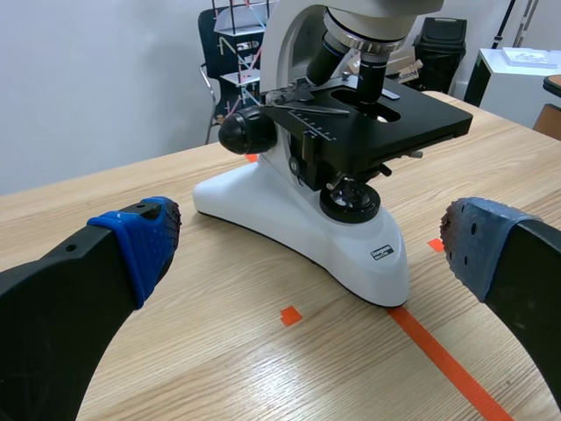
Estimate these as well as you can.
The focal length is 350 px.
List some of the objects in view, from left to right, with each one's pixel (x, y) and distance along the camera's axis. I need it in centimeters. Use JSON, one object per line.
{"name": "black chair", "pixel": [223, 53], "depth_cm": 131.2}
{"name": "orange tape", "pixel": [290, 315], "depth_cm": 35.4}
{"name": "white microscope", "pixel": [329, 120], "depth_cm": 27.9}
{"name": "orange tape", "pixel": [436, 244], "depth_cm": 43.3}
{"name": "black trash bin", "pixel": [441, 45], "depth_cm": 231.1}
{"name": "orange tape", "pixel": [488, 408], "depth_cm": 28.5}

